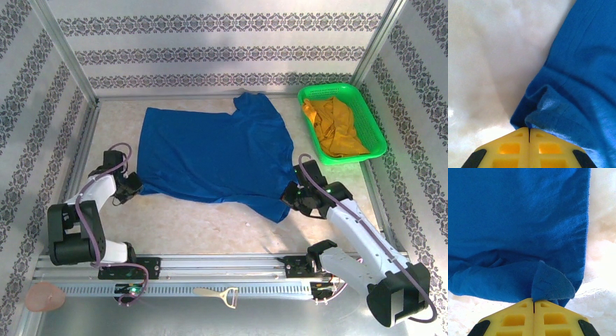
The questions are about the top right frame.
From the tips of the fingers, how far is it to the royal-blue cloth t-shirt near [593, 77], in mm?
The fingertips are 69 mm from the royal-blue cloth t-shirt near [593, 77].

